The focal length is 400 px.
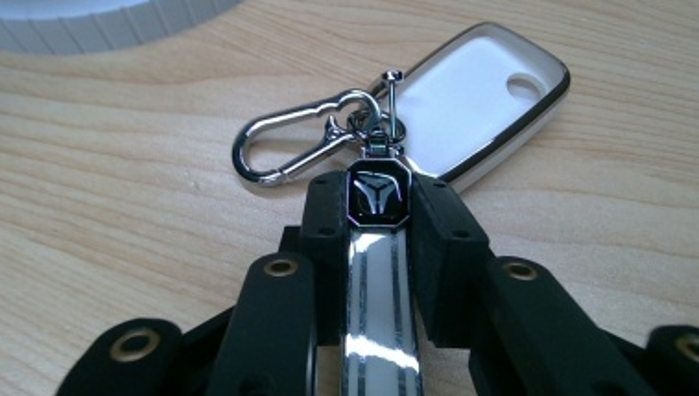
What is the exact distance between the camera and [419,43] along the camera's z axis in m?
0.150

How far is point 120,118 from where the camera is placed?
0.426 feet

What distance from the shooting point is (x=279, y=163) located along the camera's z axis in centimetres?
12.4

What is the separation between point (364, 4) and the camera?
0.158 metres

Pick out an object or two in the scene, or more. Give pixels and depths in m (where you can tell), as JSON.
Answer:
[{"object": "silver clip", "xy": [290, 142], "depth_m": 0.128}, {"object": "glossy strap", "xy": [377, 339]}, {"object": "white fob", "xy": [476, 111], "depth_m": 0.120}]

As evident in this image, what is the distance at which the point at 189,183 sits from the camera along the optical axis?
12.0 centimetres

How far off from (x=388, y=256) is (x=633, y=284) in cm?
7.3

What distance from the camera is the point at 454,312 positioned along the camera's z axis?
0.255 feet

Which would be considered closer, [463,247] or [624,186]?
[463,247]

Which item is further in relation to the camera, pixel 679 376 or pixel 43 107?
pixel 43 107

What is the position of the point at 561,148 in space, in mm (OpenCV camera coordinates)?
(69, -16, 130)

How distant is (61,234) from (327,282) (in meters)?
0.084

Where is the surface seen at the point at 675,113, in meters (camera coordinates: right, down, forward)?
(0.113, -0.029, 0.138)

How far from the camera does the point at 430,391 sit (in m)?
0.092

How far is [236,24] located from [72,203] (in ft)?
0.280

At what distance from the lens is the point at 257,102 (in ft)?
0.441

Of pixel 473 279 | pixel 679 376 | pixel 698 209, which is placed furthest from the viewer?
pixel 698 209

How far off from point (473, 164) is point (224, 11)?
0.113 m
